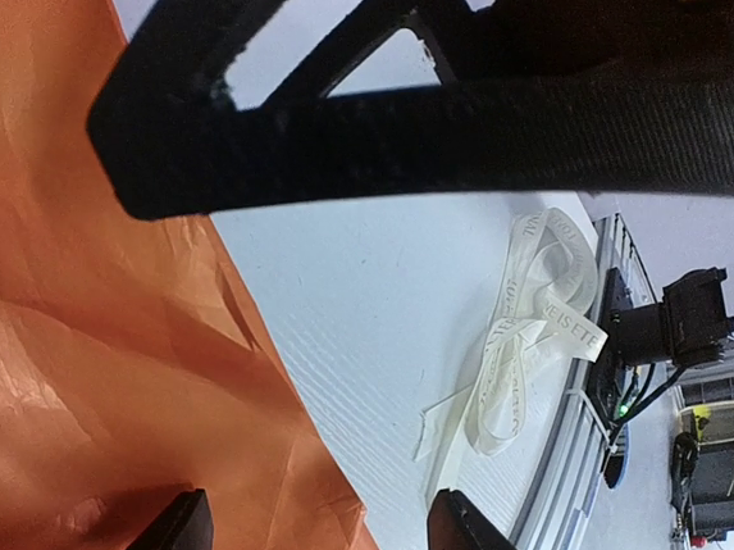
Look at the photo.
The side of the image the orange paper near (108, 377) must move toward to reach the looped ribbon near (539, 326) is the right.
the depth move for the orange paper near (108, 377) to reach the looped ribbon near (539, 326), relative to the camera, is farther
